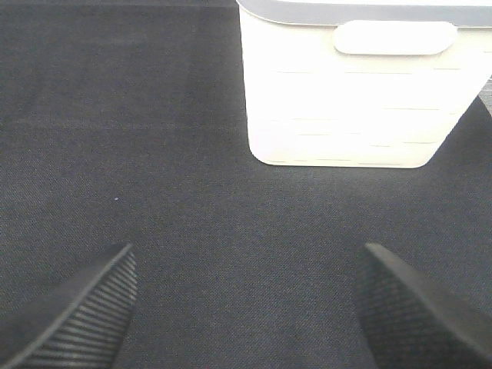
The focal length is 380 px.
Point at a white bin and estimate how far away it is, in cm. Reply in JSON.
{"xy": [361, 92], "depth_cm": 34.5}
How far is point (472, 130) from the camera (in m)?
0.492
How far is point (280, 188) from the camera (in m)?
0.433
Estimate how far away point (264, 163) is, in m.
0.455
